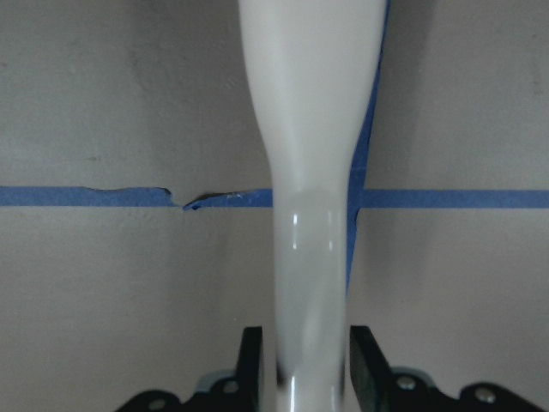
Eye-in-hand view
The z-distance from the camera to the surface at (149,371) is twenty-four centimetres.
The z-distance from the camera to the surface at (480,160) is eighteen centimetres.
The z-distance from the camera to the surface at (77,343) is twenty-three centimetres.
